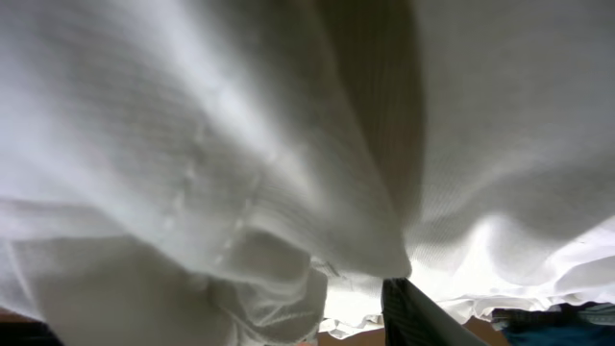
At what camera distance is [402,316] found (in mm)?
75

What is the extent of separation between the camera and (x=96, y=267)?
6.2cm

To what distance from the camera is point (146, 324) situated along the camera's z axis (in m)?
0.064

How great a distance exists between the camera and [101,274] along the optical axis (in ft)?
0.202
